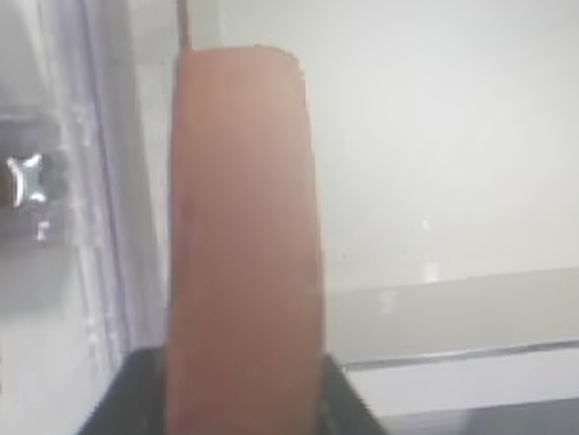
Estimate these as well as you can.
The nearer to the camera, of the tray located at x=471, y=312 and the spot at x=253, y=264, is the spot at x=253, y=264.
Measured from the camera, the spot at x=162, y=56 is 9 in away.
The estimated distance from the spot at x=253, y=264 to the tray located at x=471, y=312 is 7 in.
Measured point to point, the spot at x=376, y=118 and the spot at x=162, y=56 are 2 in apart.
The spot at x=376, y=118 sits 10 in from the camera.
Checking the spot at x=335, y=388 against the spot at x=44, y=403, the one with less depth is the spot at x=335, y=388.
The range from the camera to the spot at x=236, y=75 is 4 in.
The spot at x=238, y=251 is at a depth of 4 in.
